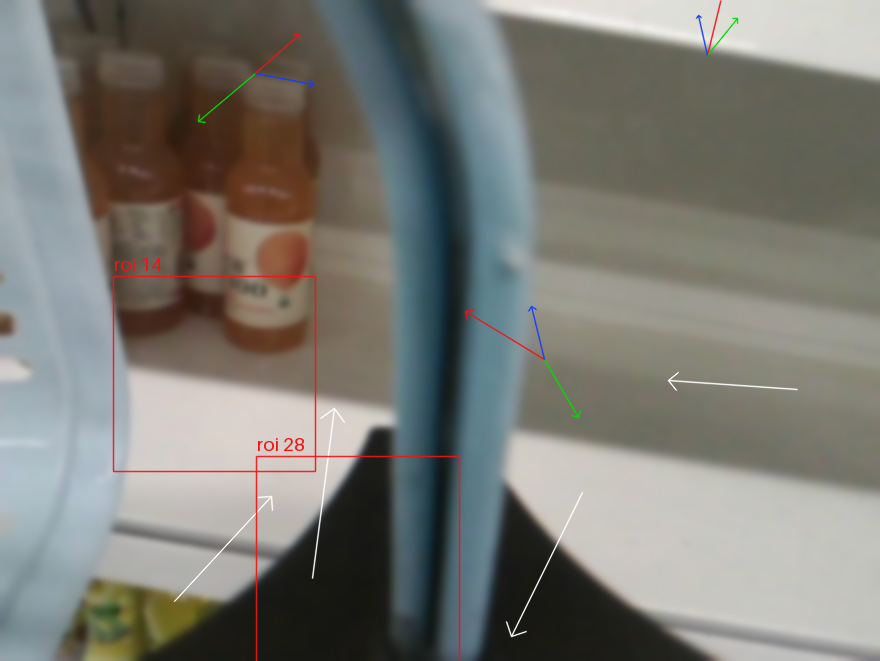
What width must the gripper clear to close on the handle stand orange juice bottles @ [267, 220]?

6.2 centimeters

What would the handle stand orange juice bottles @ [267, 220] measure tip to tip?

21.3 centimeters

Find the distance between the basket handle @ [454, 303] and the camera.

7.1 centimeters

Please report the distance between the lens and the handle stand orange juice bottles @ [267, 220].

49.5 centimeters

